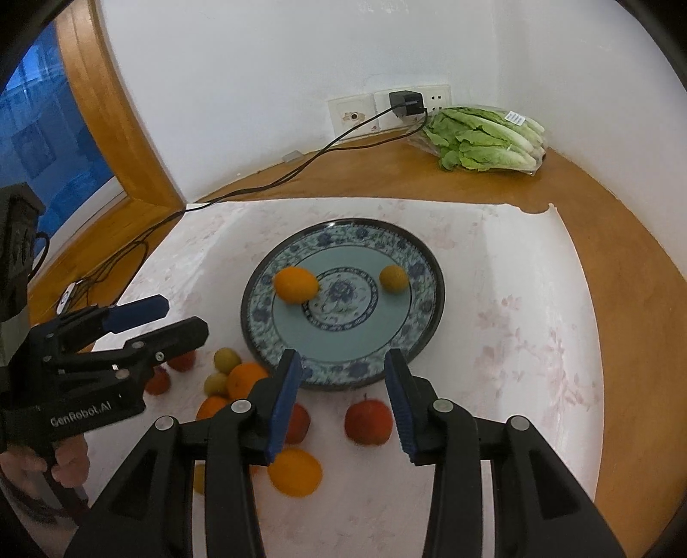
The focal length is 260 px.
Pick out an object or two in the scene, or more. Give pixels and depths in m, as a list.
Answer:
- red apple (369, 421): 0.144 m

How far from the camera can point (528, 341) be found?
0.170 metres

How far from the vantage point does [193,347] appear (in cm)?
13.5

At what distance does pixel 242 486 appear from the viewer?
4.6 cm

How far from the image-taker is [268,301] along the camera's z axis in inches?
9.45

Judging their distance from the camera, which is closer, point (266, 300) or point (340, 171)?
point (266, 300)

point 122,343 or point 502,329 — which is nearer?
point 502,329

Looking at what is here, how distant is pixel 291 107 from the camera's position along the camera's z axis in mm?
391

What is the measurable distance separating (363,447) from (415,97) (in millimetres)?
501

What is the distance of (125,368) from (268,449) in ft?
0.281

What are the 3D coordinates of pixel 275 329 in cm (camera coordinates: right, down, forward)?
(-5.9, 3.5, 22.1)

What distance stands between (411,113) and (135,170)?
0.521m

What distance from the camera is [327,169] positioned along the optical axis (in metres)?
0.403

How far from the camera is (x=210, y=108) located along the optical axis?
0.339 meters

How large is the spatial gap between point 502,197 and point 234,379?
364 millimetres

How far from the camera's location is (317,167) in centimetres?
41.5

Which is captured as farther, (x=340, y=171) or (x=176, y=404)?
(x=340, y=171)

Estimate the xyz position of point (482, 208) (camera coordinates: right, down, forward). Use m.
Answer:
(0.165, -0.095, 0.274)
